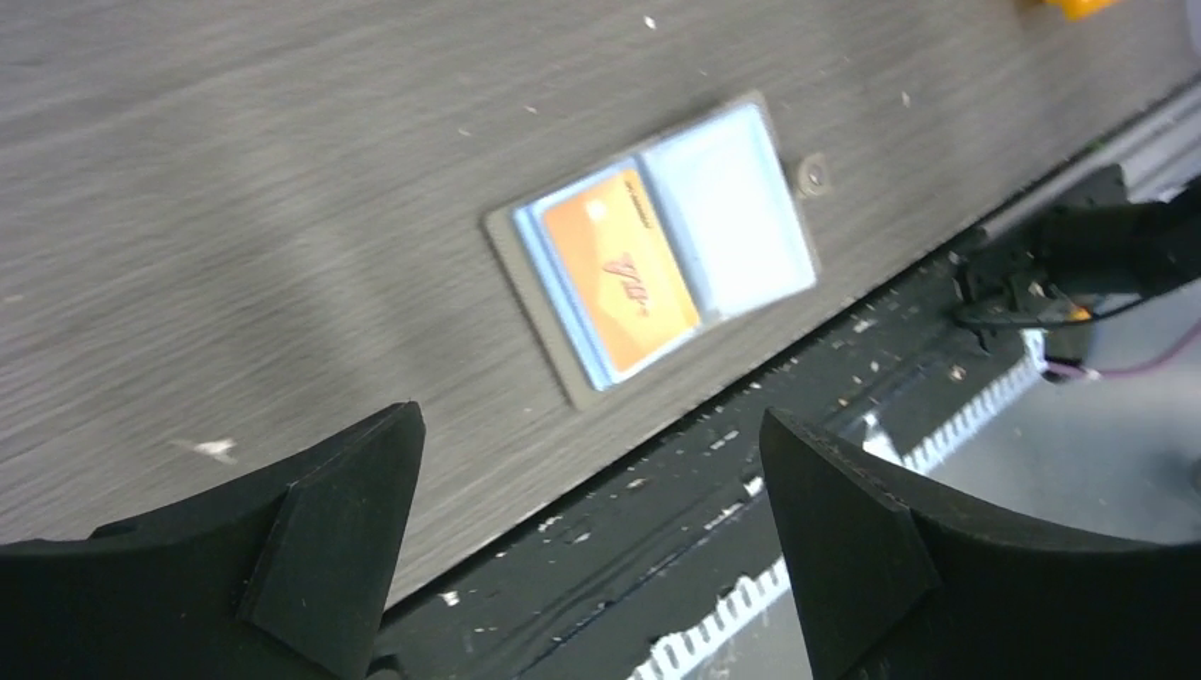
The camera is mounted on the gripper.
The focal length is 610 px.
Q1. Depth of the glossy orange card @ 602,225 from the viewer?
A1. From where the picture was taken, the glossy orange card @ 602,225 is about 0.289 meters away.

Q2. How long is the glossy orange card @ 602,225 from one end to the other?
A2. The physical length of the glossy orange card @ 602,225 comes to roughly 0.085 meters.

